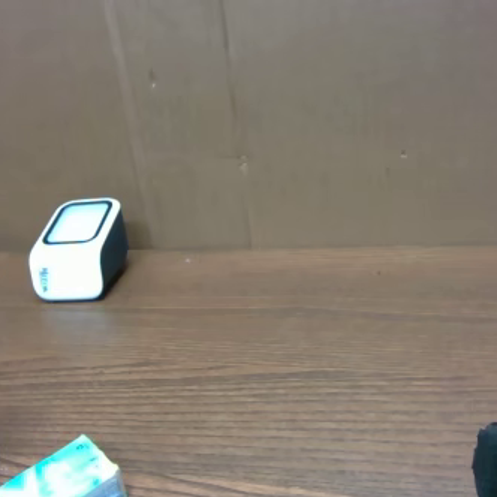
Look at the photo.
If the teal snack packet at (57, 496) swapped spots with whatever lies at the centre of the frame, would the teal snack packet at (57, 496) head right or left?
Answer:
right
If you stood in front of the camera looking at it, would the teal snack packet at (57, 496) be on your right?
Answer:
yes
